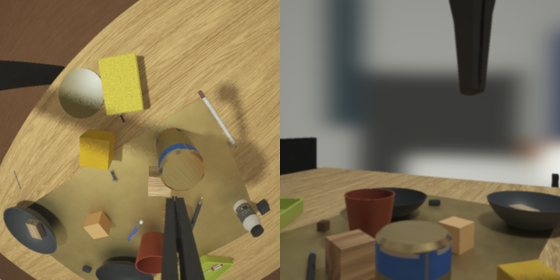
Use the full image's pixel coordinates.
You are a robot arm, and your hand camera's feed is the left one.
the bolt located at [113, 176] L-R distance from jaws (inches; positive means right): -4
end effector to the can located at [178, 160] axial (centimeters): 12
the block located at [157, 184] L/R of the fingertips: left
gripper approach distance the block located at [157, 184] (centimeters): 18
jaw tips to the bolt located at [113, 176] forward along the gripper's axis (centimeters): 21
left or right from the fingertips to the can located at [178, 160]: right
